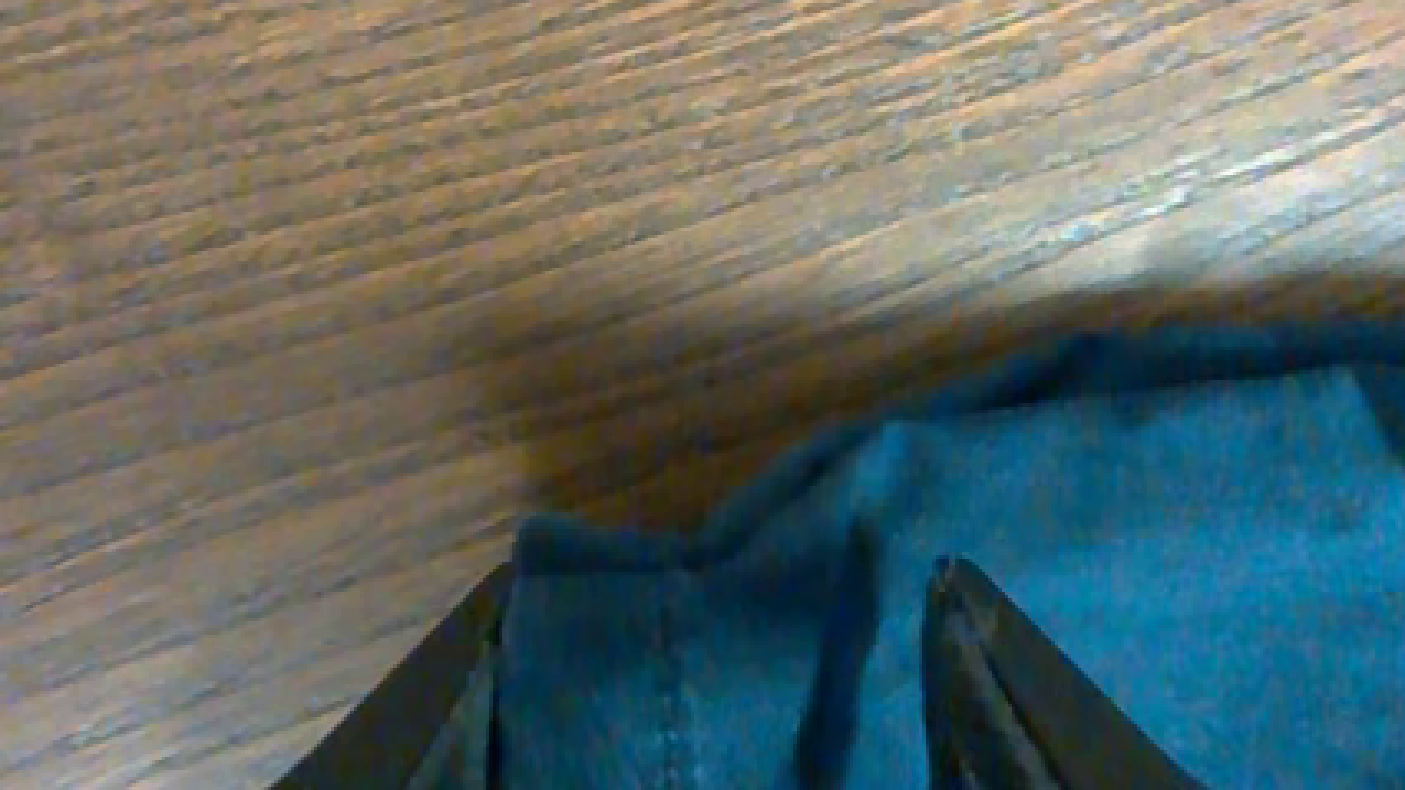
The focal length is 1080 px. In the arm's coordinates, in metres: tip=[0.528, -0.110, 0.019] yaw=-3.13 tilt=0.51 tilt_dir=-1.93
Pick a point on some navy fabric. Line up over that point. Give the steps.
Navy fabric: pixel (1396, 550)
Where the gripper would land: (697, 553)
Error right in the picture ≈ 0.087 m
Error up in the picture ≈ -0.004 m
Picture right, in the arm's axes = (cos(yaw), sin(yaw)) = (cos(-3.13), sin(-3.13)) = (-1.000, -0.012)
Picture up, in the arm's axes = (-sin(yaw), cos(yaw)) = (0.012, -1.000)
Move = error right × picture right + error up × picture up = 0.087 × (-1.000, -0.012) + (-0.004) × (0.012, -1.000) = (-0.087, 0.003) m
Goal = tip + move = (0.528, -0.110) + (-0.087, 0.003) = (0.441, -0.107) m
Length of the move = √((-0.087)² + 0.003²) = 0.087 m
Lined up to begin with (within 0.02 m)? 0.087 ≥ 0.02, so no
